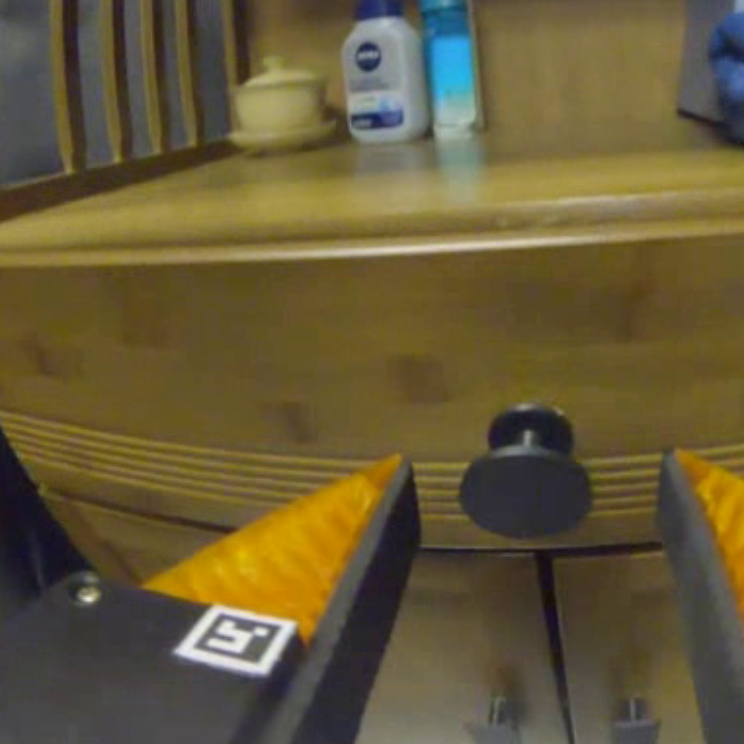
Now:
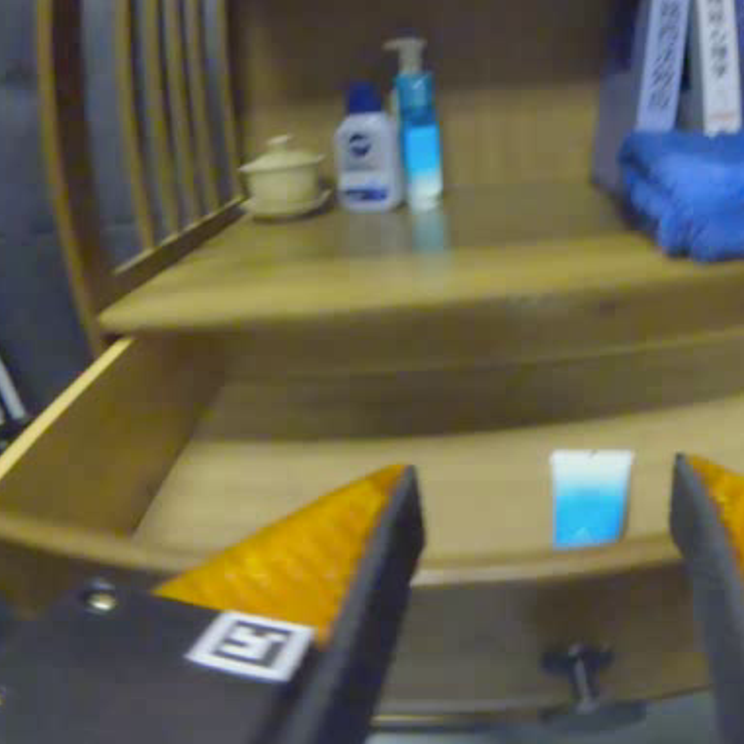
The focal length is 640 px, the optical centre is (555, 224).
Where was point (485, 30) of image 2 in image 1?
out of view
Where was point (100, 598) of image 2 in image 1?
on the gripper
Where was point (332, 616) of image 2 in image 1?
on the gripper
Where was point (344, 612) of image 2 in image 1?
on the gripper
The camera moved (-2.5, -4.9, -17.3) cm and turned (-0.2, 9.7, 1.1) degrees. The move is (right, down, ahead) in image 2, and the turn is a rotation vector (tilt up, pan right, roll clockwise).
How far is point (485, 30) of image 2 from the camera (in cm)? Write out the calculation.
Same point in image 1: out of view, so can't triangulate
Depth ≈ 66.8 cm
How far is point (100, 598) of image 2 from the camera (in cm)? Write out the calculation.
Same point in image 1: it moves with the camera, so can't triangulate
Depth ≈ 6.1 cm
